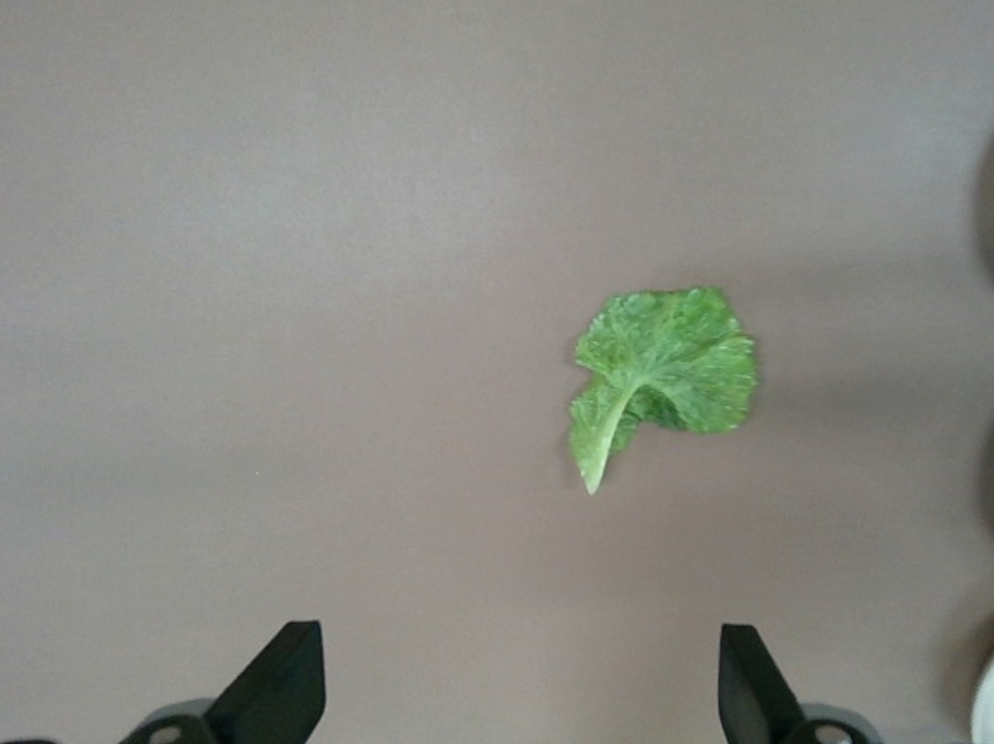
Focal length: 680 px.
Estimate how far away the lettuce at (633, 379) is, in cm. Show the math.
Real size ~ 14.0 cm
Endpoints: (570, 409), (741, 331)
Size in the image = sqrt((741 - 570)**2 + (409 - 331)**2) = 188 px
Distance from the camera = focal length * real size / size in the image = 680 * 14.0 / 188 = 50.6 cm
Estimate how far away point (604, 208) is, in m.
0.487
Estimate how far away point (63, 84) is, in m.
0.480
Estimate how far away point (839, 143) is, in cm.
46.8
